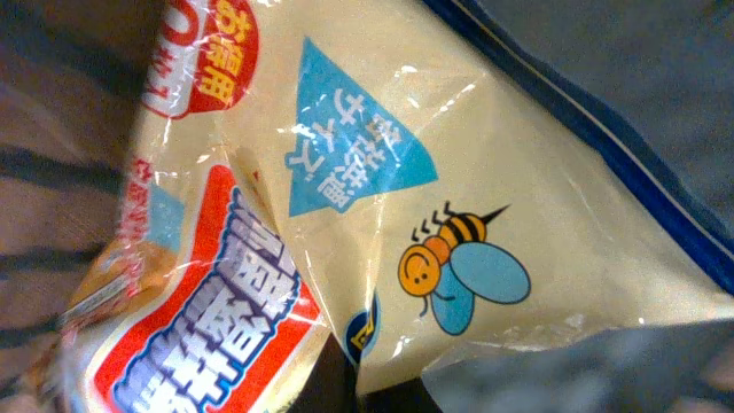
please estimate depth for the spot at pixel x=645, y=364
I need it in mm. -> 185 millimeters
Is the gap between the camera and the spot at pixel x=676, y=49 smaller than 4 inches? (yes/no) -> No
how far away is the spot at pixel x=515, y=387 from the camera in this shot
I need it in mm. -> 197 millimeters
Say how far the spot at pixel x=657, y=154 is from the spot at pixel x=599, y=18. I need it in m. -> 0.075 meters
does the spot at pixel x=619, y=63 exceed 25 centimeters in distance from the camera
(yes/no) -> No
